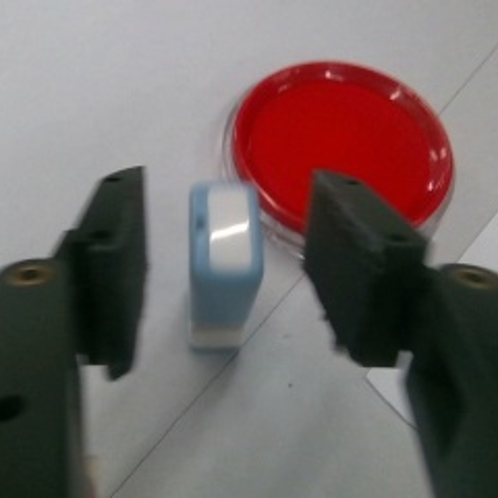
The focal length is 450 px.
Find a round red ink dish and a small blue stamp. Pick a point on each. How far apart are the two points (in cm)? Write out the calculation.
Round red ink dish: pixel (343, 142), depth ≈ 15.9 cm
Small blue stamp: pixel (225, 258), depth ≈ 9.4 cm
Difference across the image ≈ 6.1 cm
Depth difference = 15.9 - 9.4 = 6.5 cm
Distance = √(difference across the image² + depth difference²) = √(6.1² + 6.5²) = 8.9 cm
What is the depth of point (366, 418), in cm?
13.2
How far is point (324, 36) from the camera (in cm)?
19.8
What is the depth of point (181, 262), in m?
0.152
